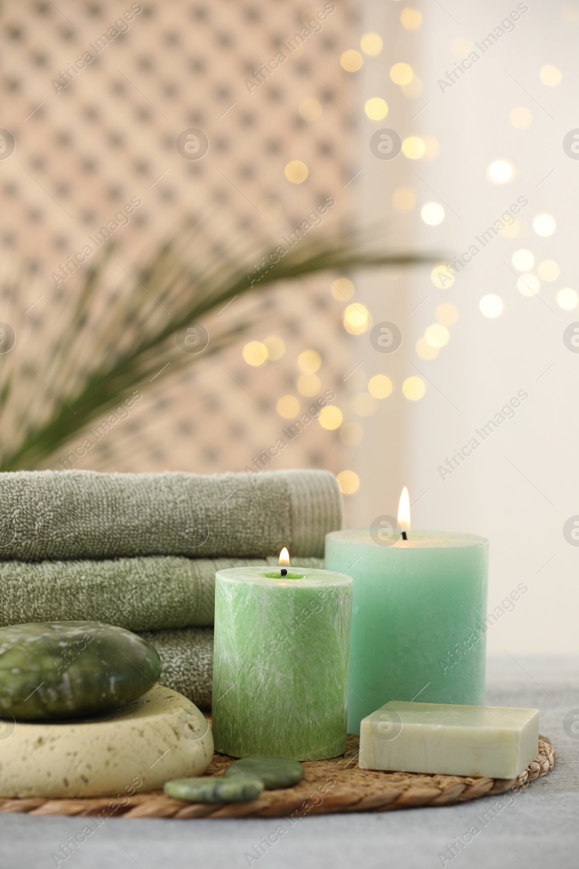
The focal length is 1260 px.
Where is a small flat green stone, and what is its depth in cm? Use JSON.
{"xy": [214, 789], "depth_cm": 51.2}
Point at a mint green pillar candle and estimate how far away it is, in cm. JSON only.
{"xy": [414, 618], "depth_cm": 61.4}
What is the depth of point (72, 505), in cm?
64.6
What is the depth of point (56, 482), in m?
0.65
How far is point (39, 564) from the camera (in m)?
0.64
